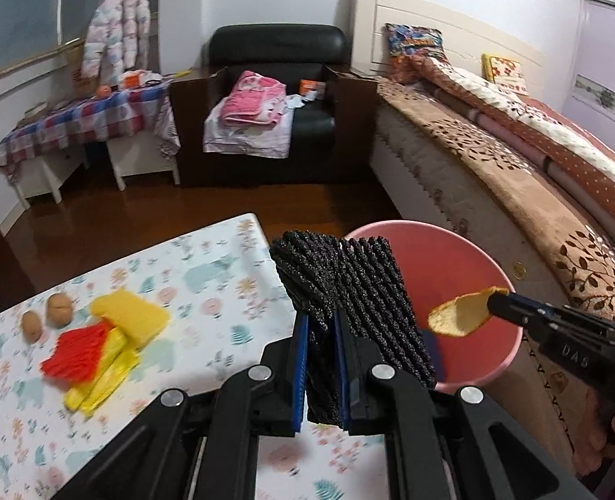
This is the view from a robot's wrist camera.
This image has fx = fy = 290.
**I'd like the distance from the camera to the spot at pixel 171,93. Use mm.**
991 mm

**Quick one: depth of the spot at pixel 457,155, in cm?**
66.1 cm

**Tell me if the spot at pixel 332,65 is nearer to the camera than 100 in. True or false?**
true

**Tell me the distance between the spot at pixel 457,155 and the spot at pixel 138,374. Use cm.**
80.4 cm

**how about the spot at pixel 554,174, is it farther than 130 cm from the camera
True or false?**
false

